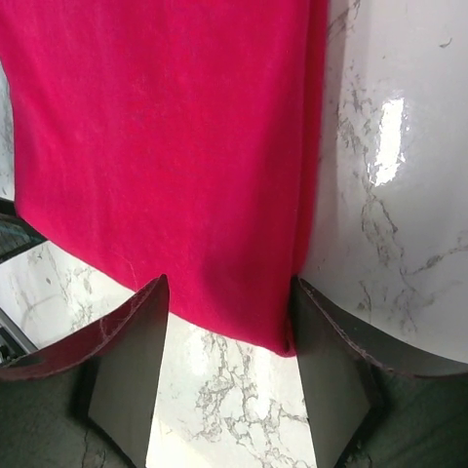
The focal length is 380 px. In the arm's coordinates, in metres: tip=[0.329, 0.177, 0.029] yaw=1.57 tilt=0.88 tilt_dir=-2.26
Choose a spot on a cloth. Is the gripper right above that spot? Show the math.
Cloth: pixel (168, 116)
Spot straight below the gripper: (236, 284)
Error right in the picture: about -0.041 m
Error up in the picture: about 0.062 m
Picture right, in the arm's axes = (cos(yaw), sin(yaw)) = (cos(1.57), sin(1.57)) = (0.001, 1.000)
Picture up, in the arm's axes = (-sin(yaw), cos(yaw)) = (-1.000, 0.001)
Move = error right * picture right + error up * picture up = -0.041 * (0.001, 1.000) + 0.062 * (-1.000, 0.001) = (-0.062, -0.041) m
Goal = tip + move = (0.329, 0.177) + (-0.062, -0.041) = (0.267, 0.136) m
Distance to move = sqrt((-0.062)^2 + (-0.041)^2) = 0.074 m
Lined up (within 0.02 m)? 0.074 >= 0.02, so no
